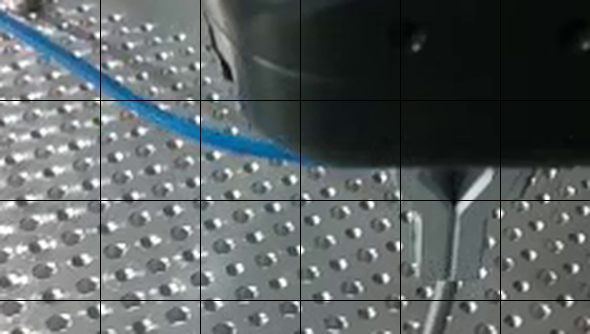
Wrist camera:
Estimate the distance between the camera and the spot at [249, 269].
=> 32.9 cm
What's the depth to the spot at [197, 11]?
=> 46.9 cm
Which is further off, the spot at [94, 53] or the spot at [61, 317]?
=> the spot at [94, 53]
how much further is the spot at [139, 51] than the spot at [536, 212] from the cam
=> 7.9 cm
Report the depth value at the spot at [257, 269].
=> 32.9 cm
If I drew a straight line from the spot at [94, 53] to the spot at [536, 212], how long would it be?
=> 25.0 cm
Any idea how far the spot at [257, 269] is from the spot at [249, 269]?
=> 0.3 cm
